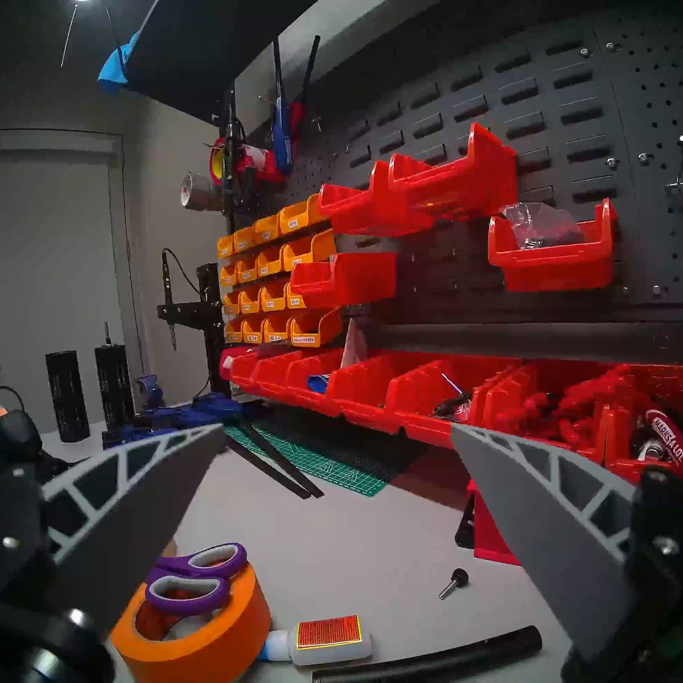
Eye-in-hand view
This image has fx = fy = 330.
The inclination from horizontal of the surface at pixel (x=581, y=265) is 44°.
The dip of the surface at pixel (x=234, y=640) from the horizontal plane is 76°.
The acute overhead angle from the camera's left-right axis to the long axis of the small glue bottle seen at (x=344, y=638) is 6°.
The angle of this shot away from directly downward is 83°.
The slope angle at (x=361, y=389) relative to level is 87°.
